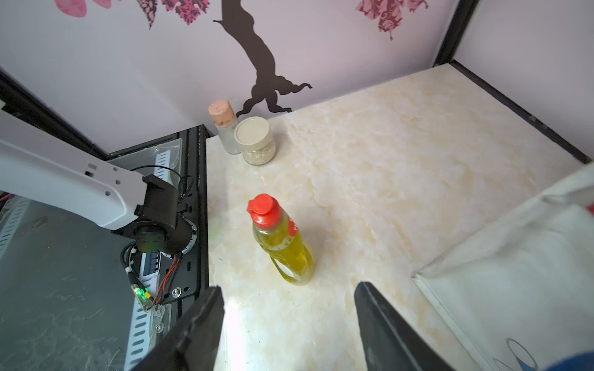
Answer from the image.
<question>I need to center on the cream-lidded jar at 254,139. Shift left or right?</question>
<answer>left</answer>
<question>What forward advance puts the fingertips level with the red cap at 264,211?</question>
<answer>96 millimetres</answer>
<question>What's the forward offset of the cream-lidded jar at 254,139 from the fingertips along the tool axis?</question>
<answer>357 millimetres</answer>
<question>What direction, left or right, puts the gripper in line with the red cap at 264,211?</question>
<answer>left</answer>
